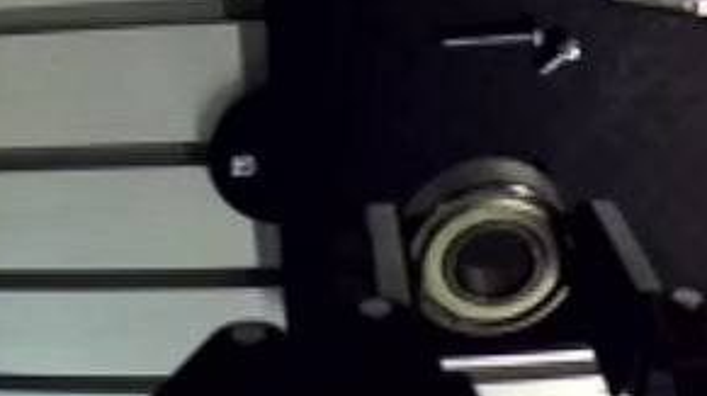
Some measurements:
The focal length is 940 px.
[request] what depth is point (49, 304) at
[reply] 340 millimetres
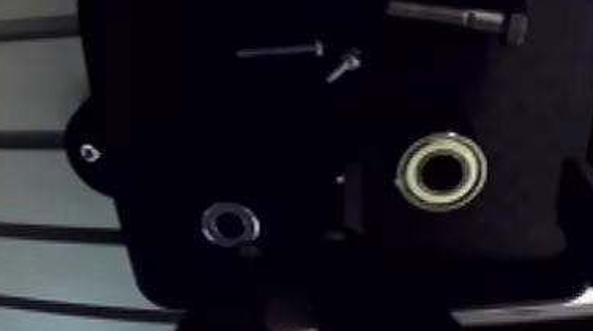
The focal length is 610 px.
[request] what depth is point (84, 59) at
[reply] 205 millimetres
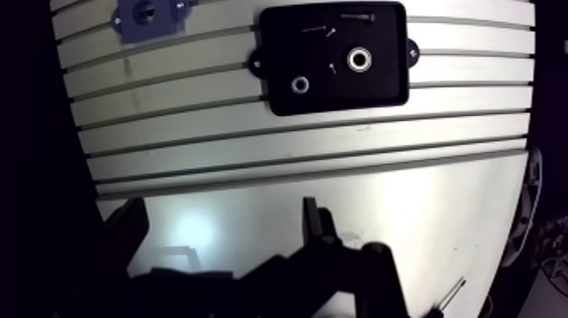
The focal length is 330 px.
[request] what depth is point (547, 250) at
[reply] 1669 millimetres
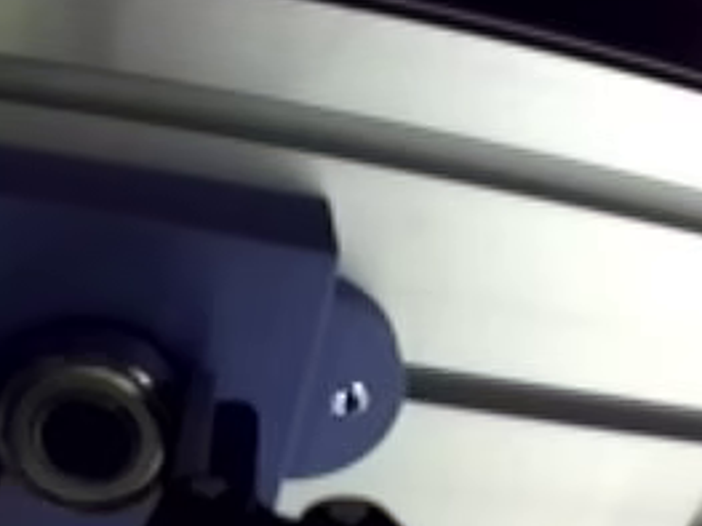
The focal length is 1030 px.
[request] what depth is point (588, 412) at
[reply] 228 millimetres
